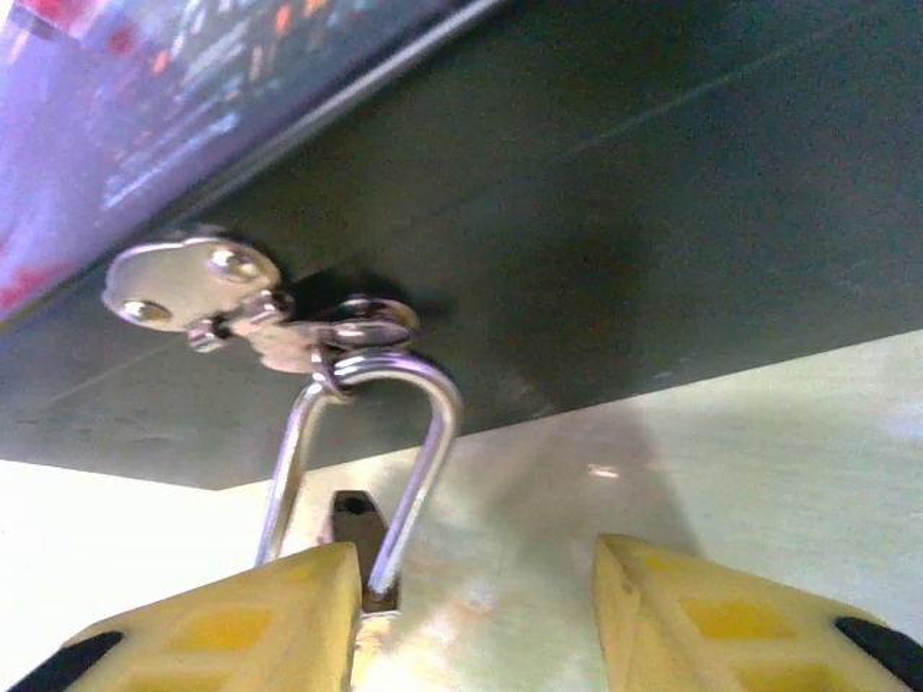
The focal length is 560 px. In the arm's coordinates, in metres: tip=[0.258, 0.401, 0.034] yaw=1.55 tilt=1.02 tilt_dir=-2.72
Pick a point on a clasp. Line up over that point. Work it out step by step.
Clasp: pixel (195, 281)
Where the gripper would land: (538, 572)
Error right in the picture ≈ 0.003 m
Error up in the picture ≈ 0.025 m
Picture right, in the arm's axes = (cos(yaw), sin(yaw)) = (cos(1.55), sin(1.55)) = (0.021, 1.000)
Picture up, in the arm's axes = (-sin(yaw), cos(yaw)) = (-1.000, 0.021)
Move = error right × picture right + error up × picture up = 0.003 × (0.021, 1.000) + 0.025 × (-1.000, 0.021) = (-0.025, 0.004) m
Goal = tip + move = (0.258, 0.401) + (-0.025, 0.004) = (0.233, 0.405) m
Length of the move = √((-0.025)² + 0.004²) = 0.025 m
Lined up before moving (within 0.02 m)? 0.025 ≥ 0.02, so no
